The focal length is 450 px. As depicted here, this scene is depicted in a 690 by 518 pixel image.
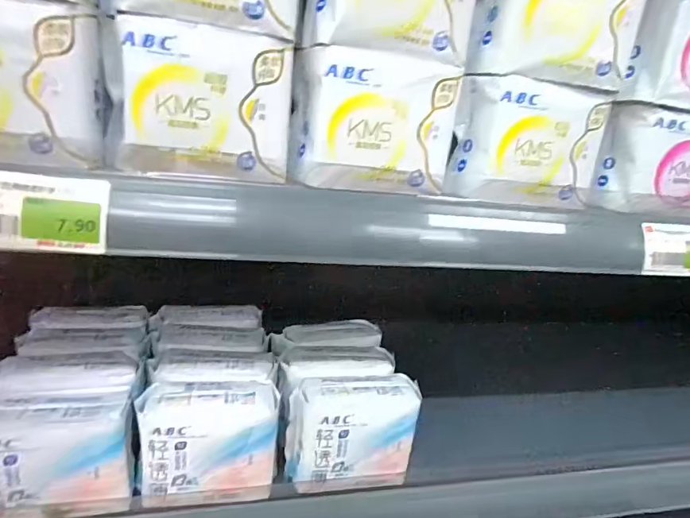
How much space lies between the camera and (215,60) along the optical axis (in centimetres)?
24.9

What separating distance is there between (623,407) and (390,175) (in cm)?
75.0

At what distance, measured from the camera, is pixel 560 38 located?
11.16 inches

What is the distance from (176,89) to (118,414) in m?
0.22

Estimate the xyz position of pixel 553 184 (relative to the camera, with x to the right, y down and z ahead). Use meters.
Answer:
(0.150, -0.054, 0.321)

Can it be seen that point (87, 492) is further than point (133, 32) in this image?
Yes

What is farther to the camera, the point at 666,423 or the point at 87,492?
the point at 666,423

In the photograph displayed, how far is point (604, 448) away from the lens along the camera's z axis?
0.78 meters

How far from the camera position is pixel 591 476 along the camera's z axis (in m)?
0.76

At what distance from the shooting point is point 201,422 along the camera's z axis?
1.049 feet

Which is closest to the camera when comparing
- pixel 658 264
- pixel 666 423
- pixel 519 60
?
pixel 519 60

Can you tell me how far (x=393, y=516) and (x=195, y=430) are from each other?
2.158 ft

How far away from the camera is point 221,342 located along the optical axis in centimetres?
41.7

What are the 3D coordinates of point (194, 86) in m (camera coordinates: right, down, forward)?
(-0.084, -0.097, 0.249)

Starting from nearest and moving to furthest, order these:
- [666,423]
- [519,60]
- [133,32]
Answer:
[133,32] < [519,60] < [666,423]

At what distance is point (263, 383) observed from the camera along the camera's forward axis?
14.20 inches

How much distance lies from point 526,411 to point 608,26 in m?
0.75

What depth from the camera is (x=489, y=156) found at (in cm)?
30.7

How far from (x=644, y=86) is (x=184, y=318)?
0.45 m

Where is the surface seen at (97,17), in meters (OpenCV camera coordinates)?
(-0.137, -0.133, 0.246)

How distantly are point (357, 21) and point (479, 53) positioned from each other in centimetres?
9.5

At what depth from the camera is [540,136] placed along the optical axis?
0.994ft

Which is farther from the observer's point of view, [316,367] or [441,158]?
[316,367]
